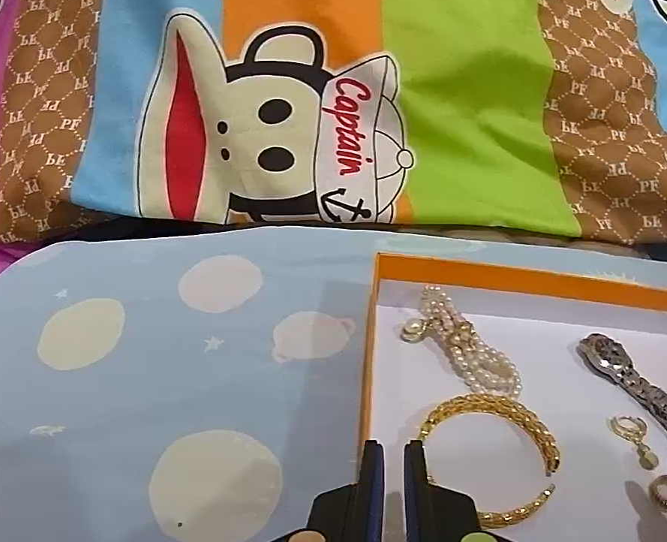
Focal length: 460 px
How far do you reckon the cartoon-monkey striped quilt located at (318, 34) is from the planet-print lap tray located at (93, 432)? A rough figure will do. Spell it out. thirty-one centimetres
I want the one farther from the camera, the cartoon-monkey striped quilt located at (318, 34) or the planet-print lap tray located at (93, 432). the cartoon-monkey striped quilt
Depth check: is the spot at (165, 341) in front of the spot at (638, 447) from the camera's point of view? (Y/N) N
